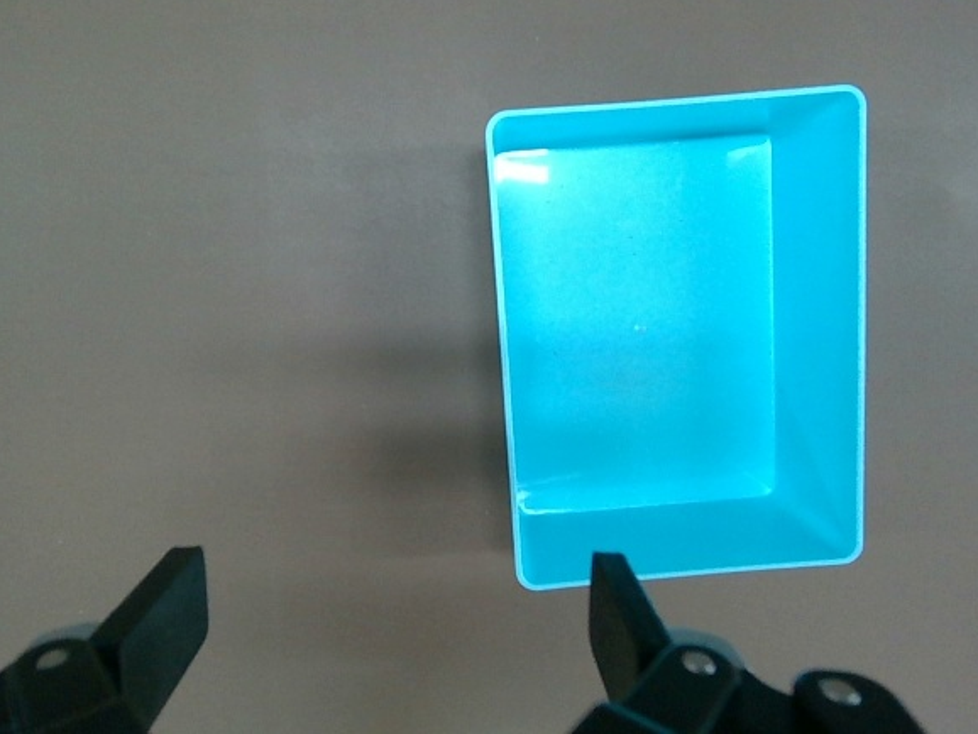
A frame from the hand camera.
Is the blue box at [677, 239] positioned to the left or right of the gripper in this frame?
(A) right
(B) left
A

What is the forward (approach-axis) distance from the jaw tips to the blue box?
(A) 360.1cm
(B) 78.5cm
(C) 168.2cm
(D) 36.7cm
D

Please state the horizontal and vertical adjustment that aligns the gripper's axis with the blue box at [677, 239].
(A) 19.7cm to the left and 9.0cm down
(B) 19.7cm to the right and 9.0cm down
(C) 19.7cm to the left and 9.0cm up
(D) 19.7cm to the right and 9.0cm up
D

